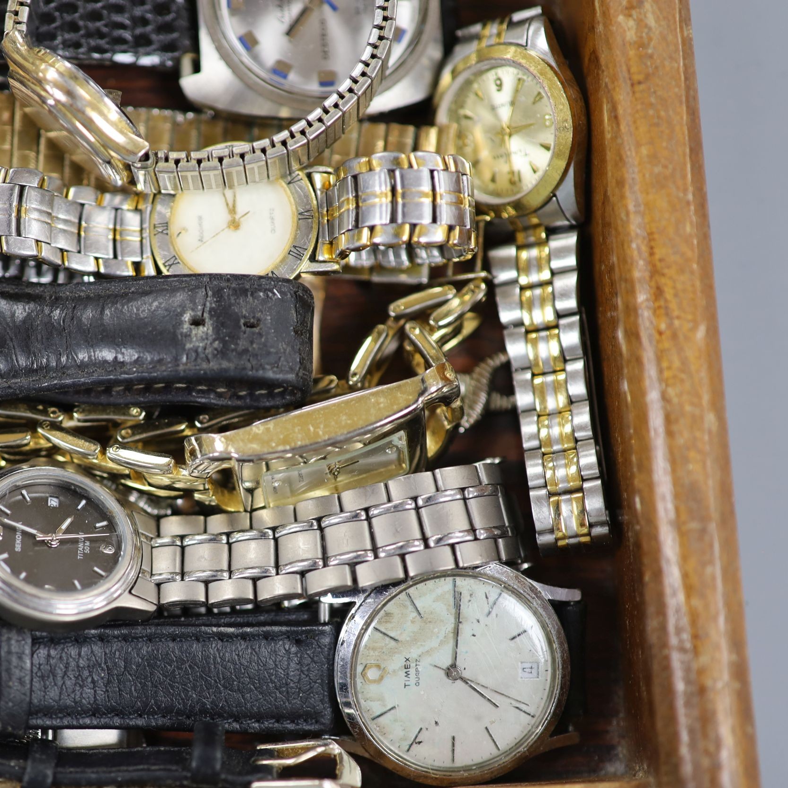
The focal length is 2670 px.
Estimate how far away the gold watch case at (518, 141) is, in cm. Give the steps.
Edge pixels: (508, 44), (508, 217)
Real size: about 2.6 cm
Size in the image = 217 - 44 = 173 px
Distance = focal length * real size / size in the image = 2670 * 2.6 / 173 = 40.1 cm
